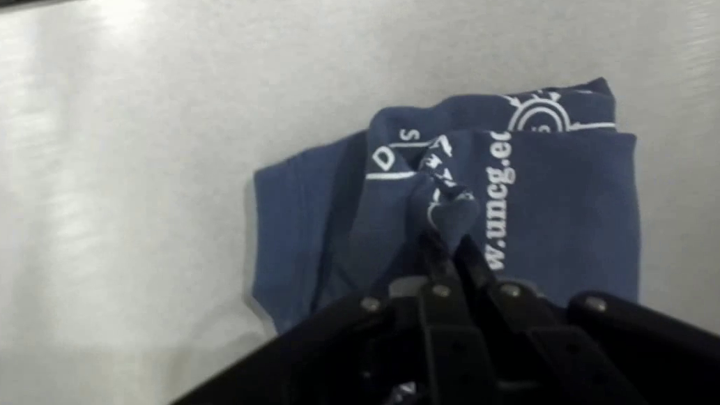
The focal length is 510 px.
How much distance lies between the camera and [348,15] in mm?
224

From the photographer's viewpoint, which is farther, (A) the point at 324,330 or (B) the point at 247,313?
(B) the point at 247,313

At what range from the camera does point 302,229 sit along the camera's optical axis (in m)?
0.216

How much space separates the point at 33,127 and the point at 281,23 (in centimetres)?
11.0

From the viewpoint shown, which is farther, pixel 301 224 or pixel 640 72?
pixel 640 72

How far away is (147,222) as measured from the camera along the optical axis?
21.8 centimetres

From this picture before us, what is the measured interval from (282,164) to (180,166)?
44mm

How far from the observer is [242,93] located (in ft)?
0.720

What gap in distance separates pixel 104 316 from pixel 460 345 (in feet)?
0.589

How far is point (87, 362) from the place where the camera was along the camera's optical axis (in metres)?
0.221

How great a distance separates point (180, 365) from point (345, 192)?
11.0 cm

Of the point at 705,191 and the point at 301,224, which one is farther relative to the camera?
the point at 705,191

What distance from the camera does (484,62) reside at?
9.45 inches

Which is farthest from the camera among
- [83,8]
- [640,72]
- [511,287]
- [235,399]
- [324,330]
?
[640,72]

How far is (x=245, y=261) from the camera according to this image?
0.229 meters

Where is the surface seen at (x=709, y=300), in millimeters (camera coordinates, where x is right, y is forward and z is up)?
(190, 282, -53)

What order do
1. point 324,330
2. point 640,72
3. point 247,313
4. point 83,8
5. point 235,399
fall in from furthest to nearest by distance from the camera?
point 640,72 → point 247,313 → point 83,8 → point 324,330 → point 235,399

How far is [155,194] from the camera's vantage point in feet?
0.714

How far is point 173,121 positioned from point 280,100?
0.151ft

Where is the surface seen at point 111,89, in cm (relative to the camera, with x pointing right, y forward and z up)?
(-10.2, 20.8, 4.6)

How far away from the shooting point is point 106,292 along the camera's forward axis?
0.219 meters

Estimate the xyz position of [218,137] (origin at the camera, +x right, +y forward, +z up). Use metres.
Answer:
(-0.061, 0.220, 0.028)

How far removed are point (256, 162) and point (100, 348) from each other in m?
0.106
